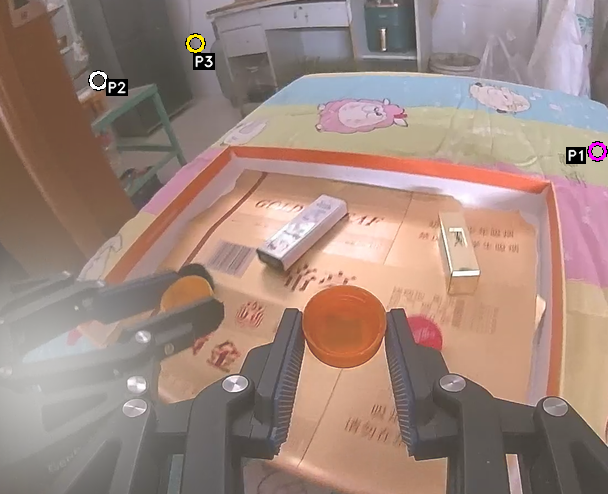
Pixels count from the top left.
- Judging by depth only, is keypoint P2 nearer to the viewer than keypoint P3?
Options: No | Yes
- Yes
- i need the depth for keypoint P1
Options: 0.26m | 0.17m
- 0.26m
